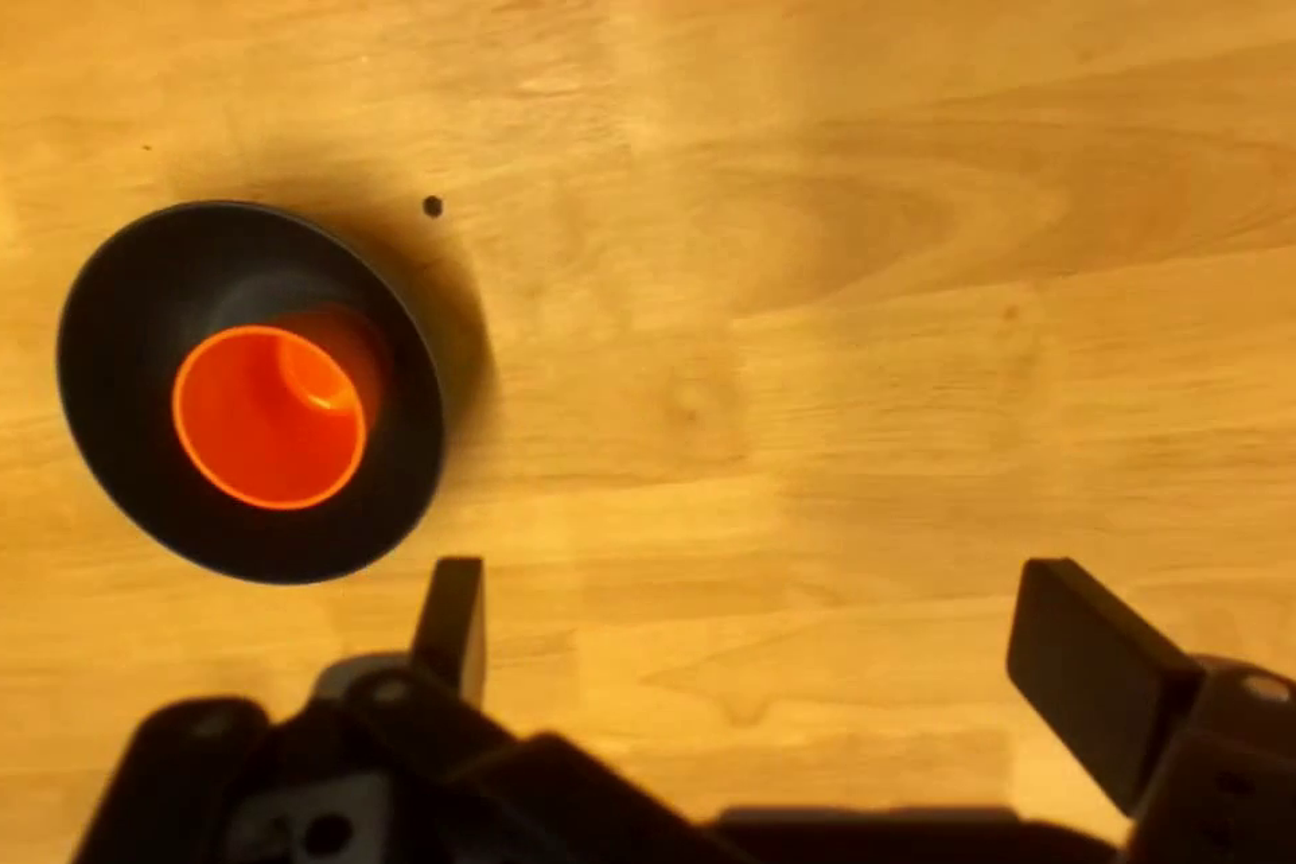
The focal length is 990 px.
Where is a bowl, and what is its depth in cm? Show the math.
Location: (125, 362)
Endpoints: (102, 244), (399, 541)
Span in pixels = √((399 − 102)² + (541 − 244)²) = 420 px
True span ≈ 17.1 cm
Distance from the camera = focal length × true span / span in pixels = 990 × 17.1 / 420 = 40.3 cm
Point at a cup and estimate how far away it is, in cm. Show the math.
Location: (250, 434)
Endpoints: (179, 439), (384, 390)
Span in pixels = √((384 − 179)² + (439 − 390)²) = 211 px
True span ≈ 8.9 cm
Distance from the camera = focal length × true span / span in pixels = 990 × 8.9 / 211 = 41.8 cm
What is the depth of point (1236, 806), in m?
0.088
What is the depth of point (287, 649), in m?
0.551
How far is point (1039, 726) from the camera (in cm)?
50.6
